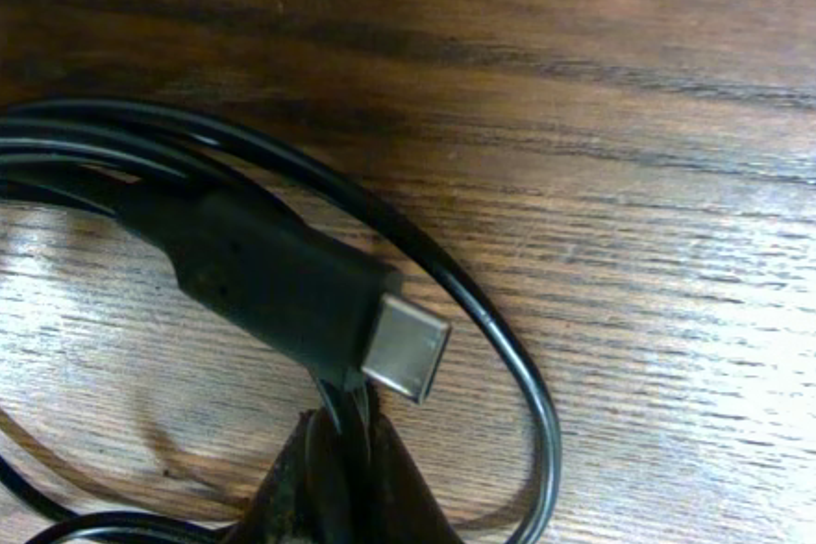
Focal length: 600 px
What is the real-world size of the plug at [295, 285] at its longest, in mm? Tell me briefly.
I make the plug at [295, 285] about 47 mm.
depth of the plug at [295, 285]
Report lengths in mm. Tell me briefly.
Around 74 mm.
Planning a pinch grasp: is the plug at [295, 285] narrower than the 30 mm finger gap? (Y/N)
Y
